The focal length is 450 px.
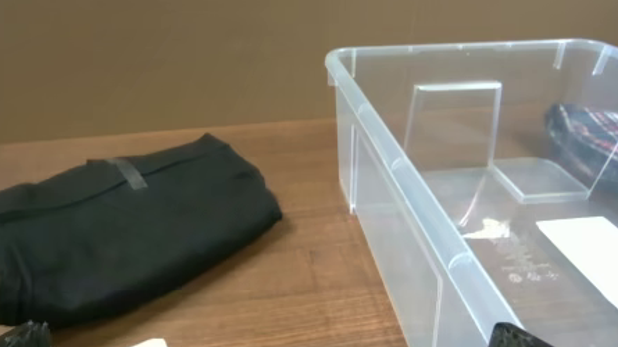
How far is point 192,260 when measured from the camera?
13.43 inches

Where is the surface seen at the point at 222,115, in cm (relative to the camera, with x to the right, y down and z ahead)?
(-11.8, -7.8, 61.0)

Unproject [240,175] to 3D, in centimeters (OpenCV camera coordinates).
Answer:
(-6.5, 0.2, 42.5)

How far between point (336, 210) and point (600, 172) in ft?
0.802

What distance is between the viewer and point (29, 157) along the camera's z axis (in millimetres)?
536

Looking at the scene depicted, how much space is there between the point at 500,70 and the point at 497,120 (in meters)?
0.053

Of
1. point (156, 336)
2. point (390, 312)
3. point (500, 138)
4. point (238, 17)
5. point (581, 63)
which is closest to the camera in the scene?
point (156, 336)

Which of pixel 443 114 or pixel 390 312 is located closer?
pixel 390 312

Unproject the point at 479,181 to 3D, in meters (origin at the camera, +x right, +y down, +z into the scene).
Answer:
(0.177, 0.008, 0.487)

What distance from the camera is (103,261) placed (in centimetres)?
31.5

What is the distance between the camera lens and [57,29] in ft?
1.686

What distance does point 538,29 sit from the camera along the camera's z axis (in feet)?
2.094

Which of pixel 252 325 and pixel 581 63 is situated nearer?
pixel 252 325

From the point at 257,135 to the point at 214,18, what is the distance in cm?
15.3

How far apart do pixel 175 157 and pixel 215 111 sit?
0.181 meters

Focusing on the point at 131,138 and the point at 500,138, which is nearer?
the point at 500,138

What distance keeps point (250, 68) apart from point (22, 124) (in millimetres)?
307

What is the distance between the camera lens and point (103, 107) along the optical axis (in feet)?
1.877

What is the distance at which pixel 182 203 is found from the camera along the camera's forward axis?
0.383m

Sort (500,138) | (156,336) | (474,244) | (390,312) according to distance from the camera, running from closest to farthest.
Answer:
(156,336), (390,312), (474,244), (500,138)

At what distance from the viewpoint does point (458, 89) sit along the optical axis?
0.484 m

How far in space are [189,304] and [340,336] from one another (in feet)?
0.376

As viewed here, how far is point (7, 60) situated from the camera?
51.9 centimetres
